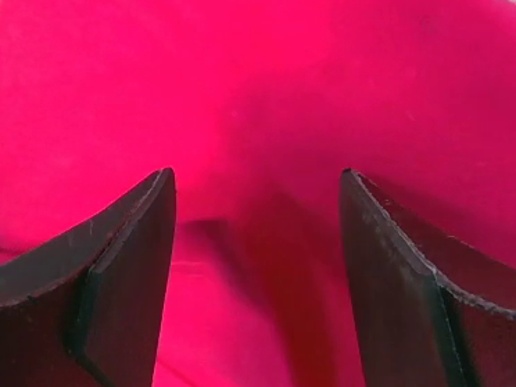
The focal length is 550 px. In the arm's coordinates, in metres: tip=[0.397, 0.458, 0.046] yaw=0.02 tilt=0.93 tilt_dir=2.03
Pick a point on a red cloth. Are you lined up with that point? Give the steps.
Red cloth: at (219, 13)
Spot straight below the gripper: (290, 173)
Error right in the picture ≈ -0.023 m
Error up in the picture ≈ 0.049 m
Picture right, in the arm's axes = (cos(yaw), sin(yaw)) = (cos(0.02), sin(0.02)) = (1.000, 0.020)
Picture up, in the arm's axes = (-sin(yaw), cos(yaw)) = (-0.020, 1.000)
Move = error right × picture right + error up × picture up = -0.023 × (1.000, 0.020) + 0.049 × (-0.020, 1.000) = (-0.024, 0.049) m
Target = tip + move = (0.397, 0.458) + (-0.024, 0.049) = (0.373, 0.507) m
Length of the move = √((-0.024)² + 0.049²) = 0.055 m
Lined up (within 0.02 m)? 0.055 ≥ 0.02, so no
